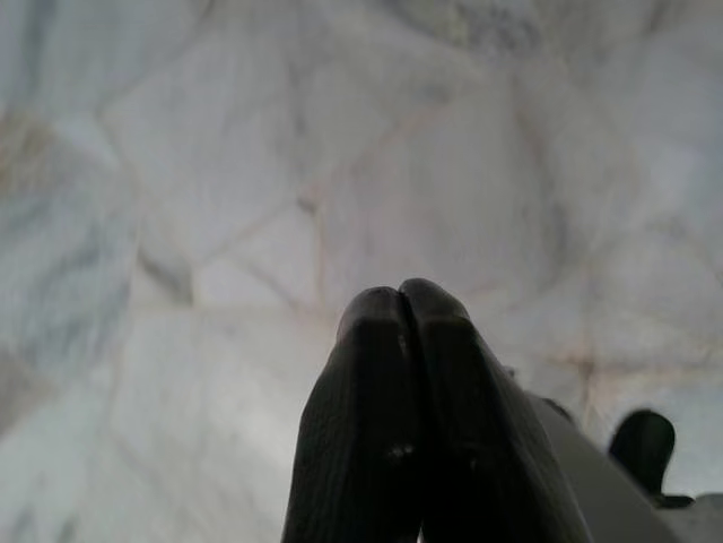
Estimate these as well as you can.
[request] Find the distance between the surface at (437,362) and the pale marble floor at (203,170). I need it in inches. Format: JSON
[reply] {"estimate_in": 29.1}
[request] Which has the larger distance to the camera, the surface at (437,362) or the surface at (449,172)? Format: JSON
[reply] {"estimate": "surface at (449,172)"}
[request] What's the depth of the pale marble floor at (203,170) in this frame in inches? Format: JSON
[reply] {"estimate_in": 28.8}
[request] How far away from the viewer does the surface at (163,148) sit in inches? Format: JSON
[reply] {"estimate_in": 30.2}
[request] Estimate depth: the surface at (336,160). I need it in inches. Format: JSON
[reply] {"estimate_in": 27.3}
